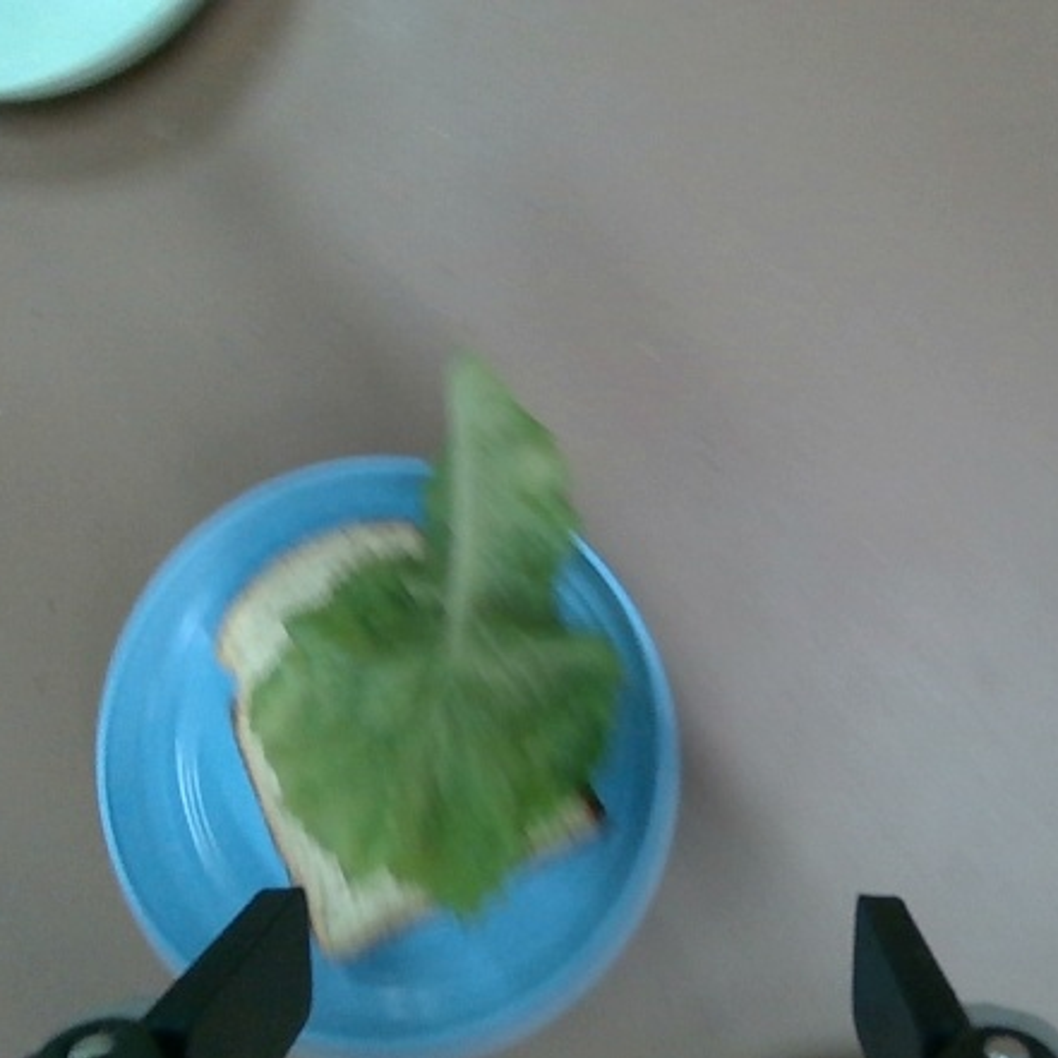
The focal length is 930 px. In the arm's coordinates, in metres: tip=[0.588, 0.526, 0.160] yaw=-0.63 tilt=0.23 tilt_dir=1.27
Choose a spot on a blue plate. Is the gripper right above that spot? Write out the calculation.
Blue plate: at (154, 795)
Going straight down, the gripper lands at: (646, 804)
Offset right in the picture ≈ -0.173 m
Offset up in the picture ≈ 0.001 m
Picture right, in the arm's axes = (cos(yaw), sin(yaw)) = (cos(-0.63), sin(-0.63)) = (0.808, -0.589)
Picture up, in the arm's axes = (-sin(yaw), cos(yaw)) = (0.589, 0.808)
Move = offset right × picture right + offset up × picture up = -0.173 × (0.808, -0.589) + 0.001 × (0.589, 0.808) = (-0.139, 0.103) m
Goal = tip + move = (0.588, 0.526) + (-0.139, 0.103) = (0.449, 0.629) m
Length of the move = √((-0.139)² + 0.103²) = 0.173 m
Lined up (within 0.02 m)? 0.173 ≥ 0.02, so no
